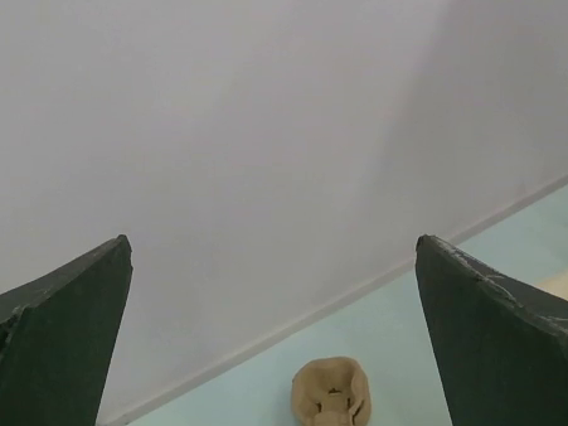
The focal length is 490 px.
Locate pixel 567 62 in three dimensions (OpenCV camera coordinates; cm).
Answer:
(51.4, -27.3, 88.2)

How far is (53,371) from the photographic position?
0.100 metres

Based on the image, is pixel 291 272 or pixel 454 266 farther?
pixel 291 272

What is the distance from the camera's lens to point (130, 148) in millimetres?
658

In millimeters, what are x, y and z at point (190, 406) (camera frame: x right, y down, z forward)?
(-159, 329, 849)

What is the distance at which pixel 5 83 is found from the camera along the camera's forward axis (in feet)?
1.850

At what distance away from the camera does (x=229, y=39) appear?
0.636 meters

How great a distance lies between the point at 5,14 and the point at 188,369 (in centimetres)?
63.4

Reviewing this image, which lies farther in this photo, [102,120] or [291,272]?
[291,272]

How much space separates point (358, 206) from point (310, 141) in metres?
0.163

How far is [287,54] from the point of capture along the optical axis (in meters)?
0.676

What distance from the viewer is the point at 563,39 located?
0.851 meters

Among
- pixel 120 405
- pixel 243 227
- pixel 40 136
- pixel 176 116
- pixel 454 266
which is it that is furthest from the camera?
pixel 120 405

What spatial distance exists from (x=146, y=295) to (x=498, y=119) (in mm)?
682

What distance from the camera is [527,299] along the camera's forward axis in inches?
3.82

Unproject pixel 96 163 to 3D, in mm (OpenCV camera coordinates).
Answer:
(-251, -67, 651)

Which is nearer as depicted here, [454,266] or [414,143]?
[454,266]

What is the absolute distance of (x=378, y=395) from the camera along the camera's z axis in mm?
763

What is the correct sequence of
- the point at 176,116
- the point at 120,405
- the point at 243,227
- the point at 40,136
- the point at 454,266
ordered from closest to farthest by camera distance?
the point at 454,266
the point at 40,136
the point at 176,116
the point at 243,227
the point at 120,405

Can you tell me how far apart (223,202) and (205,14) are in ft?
0.904

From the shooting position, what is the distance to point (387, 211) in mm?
889

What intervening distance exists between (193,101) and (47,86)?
7.13 inches

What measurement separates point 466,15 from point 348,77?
218mm
